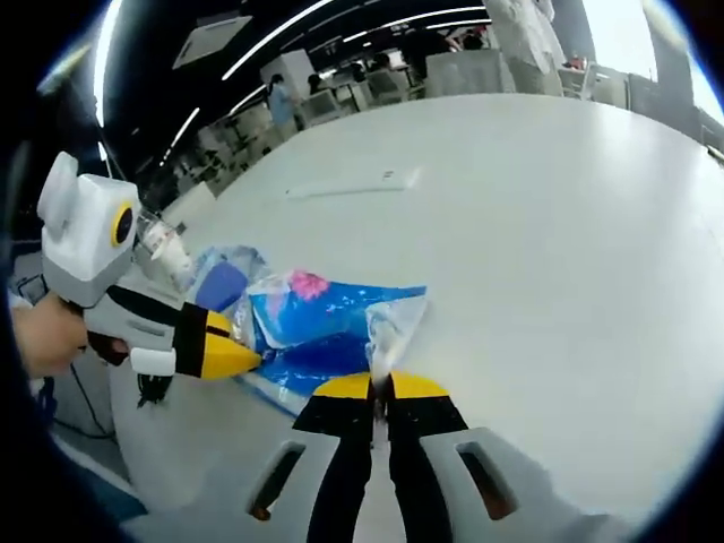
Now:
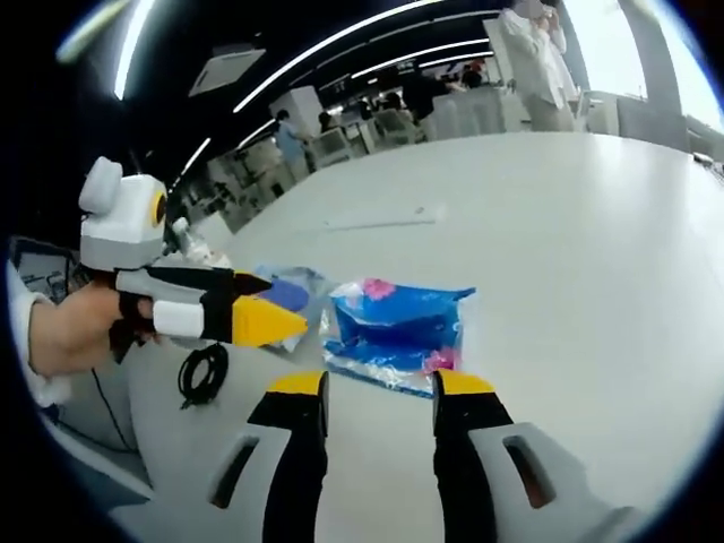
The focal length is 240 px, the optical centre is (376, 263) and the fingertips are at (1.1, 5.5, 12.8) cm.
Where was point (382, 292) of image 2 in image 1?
[313, 290]
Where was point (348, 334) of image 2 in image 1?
[264, 345]
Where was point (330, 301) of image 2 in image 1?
[250, 301]
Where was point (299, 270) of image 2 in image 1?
[244, 250]
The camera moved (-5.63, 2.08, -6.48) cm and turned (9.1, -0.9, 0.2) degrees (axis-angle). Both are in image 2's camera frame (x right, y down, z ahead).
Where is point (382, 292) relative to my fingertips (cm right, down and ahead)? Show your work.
Same point in image 1: (313, 290)
Lens distortion: small
With the camera's turn undone = (313, 290) rotated by (-9.1, 0.9, -0.2) degrees = (315, 330)
Disparity in x = 315 - 382 = -67 px
Pixels from centre = 315 - 376 = -61 px
Depth = (focal length × move right - pixels from centre × move ahead) / disparity = (240 × (-5.63) - (-61) × (-6.48)) / (-67) = (-1351.2 - 395.28) / (-67) = -1746.48 / (-67) = 26.1 cm
Right of the camera = (x - centre x) × depth / focal length = (382 - 376) × 26.1 / 240 = 0.7 cm
Down from the camera = (y - centre y) × depth / focal length = (292 - 263) × 26.1 / 240 = 3.2 cm
Offset = (right, down, depth) - fingertips = (0.7, 3.2, 26.1) - (1.1, 5.5, 12.8) = (-0.4, -2.3, 13.3) cm
Between the fingers? no
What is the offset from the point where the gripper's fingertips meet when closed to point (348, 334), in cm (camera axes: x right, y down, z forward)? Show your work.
Same point in image 1: (264, 345)
Lens distortion: too large to triangulate
Depth ≈ 22.3 cm
Right of the camera ≈ -2.6 cm
Down from the camera ≈ 6.8 cm
Offset = (right, down, depth) - fingertips = (-2.6, 6.8, 22.3) - (1.1, 5.5, 12.8) = (-3.7, 1.3, 9.5) cm
Between the fingers? no
